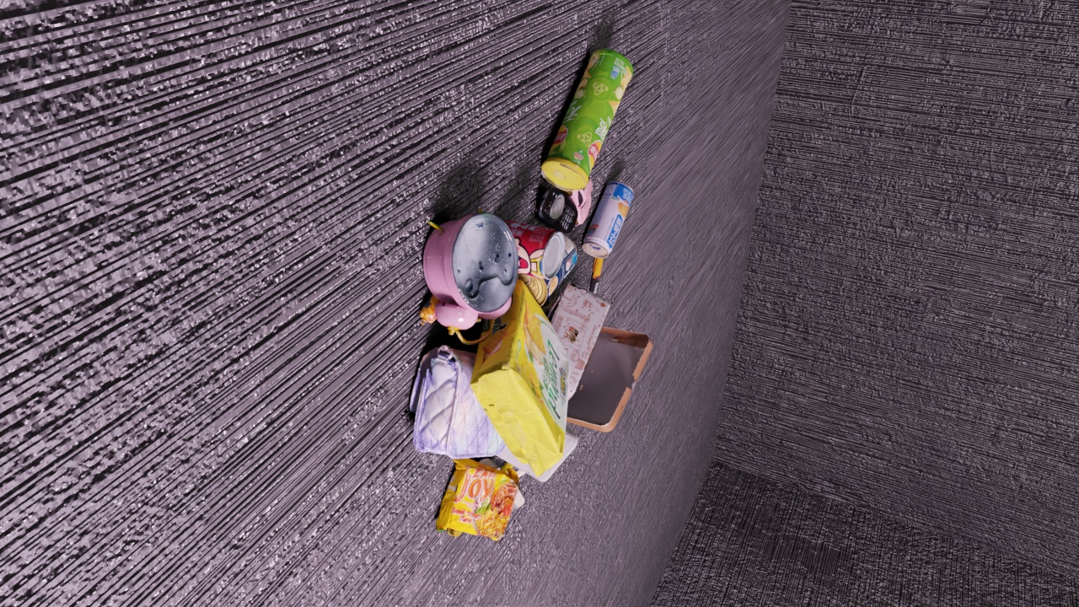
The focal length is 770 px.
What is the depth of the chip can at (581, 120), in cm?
115.5
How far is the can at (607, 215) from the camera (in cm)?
137.9
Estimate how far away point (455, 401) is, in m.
0.972
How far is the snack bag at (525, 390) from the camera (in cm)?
100.3
